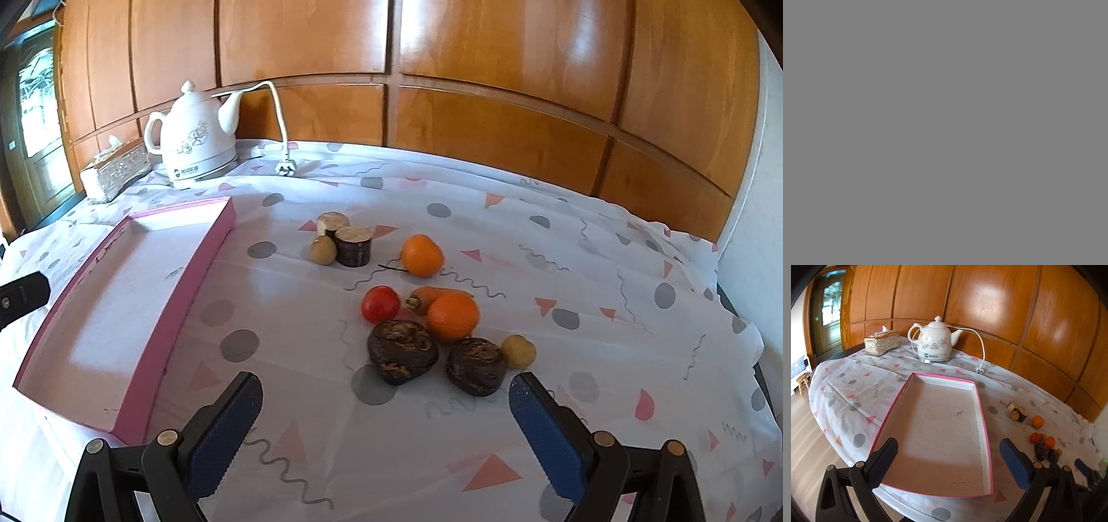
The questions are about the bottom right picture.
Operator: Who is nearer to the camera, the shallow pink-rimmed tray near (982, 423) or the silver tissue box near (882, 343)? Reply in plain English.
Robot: In the depth comparison of the shallow pink-rimmed tray near (982, 423) and the silver tissue box near (882, 343), the closer one is the shallow pink-rimmed tray.
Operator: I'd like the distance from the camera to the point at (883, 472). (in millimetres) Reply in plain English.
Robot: The point at (883, 472) lies at roughly 72 millimeters from the camera.
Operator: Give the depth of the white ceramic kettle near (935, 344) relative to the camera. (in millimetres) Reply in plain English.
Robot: The white ceramic kettle near (935, 344) lies at roughly 419 millimeters from the camera.
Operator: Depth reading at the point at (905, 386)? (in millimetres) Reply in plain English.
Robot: The camera sees the point at (905, 386) at a depth of 289 millimeters.
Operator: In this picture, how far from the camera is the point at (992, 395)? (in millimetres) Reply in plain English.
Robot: The point at (992, 395) is at a depth of 361 millimeters.
